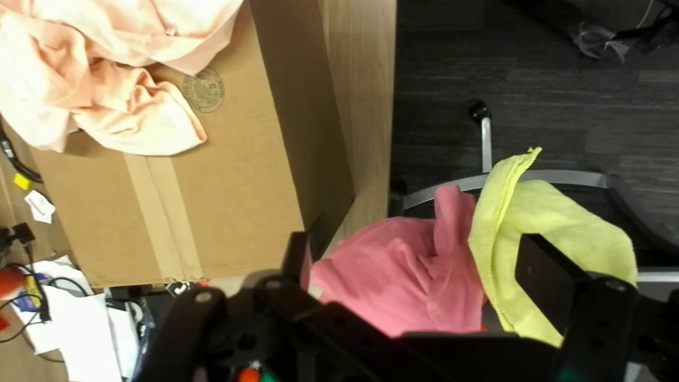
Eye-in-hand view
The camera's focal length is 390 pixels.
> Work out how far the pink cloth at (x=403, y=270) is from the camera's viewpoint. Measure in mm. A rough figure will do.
362 mm
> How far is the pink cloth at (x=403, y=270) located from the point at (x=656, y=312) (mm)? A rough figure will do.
255 mm
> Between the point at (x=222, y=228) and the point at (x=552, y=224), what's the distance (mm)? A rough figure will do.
363 mm
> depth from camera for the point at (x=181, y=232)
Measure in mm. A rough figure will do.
498 mm
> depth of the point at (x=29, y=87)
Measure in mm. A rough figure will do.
390 mm
